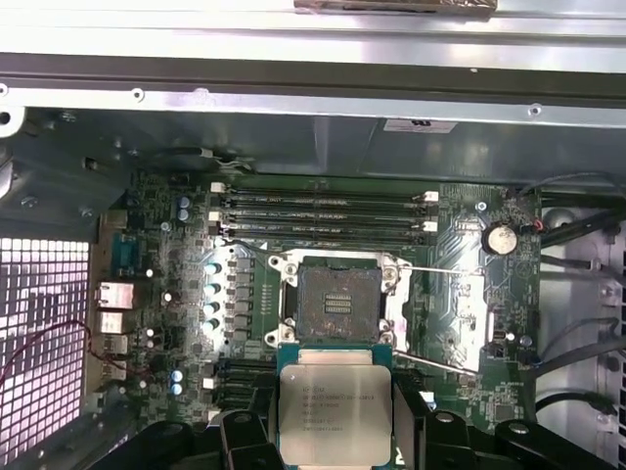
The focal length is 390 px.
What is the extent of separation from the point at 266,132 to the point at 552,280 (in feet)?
0.792

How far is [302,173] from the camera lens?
0.280 m

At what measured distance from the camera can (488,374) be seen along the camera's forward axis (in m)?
0.275

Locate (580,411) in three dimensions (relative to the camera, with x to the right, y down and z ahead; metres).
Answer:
(0.199, 0.128, 0.284)

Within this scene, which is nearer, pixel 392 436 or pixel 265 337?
pixel 392 436

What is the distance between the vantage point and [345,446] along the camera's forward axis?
142 mm

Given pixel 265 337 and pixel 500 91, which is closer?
pixel 500 91

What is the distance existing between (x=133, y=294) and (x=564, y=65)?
364mm

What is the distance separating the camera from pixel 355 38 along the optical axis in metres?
0.307

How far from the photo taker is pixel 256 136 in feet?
0.654

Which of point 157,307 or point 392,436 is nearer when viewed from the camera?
point 392,436

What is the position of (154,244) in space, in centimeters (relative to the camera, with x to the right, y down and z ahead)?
(-11.8, 0.3, 28.7)

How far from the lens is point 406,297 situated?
0.897 ft

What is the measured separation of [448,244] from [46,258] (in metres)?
0.254

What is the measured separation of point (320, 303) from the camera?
278 mm

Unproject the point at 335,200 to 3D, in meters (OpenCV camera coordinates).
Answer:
(0.017, -0.029, 0.281)

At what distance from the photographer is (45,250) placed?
0.210 meters

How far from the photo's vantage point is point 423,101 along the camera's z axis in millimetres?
133

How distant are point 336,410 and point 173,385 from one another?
174 millimetres

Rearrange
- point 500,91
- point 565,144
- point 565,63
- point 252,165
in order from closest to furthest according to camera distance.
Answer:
point 500,91 → point 565,144 → point 252,165 → point 565,63

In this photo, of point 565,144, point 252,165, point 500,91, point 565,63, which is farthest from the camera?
point 565,63

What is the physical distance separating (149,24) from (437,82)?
278mm
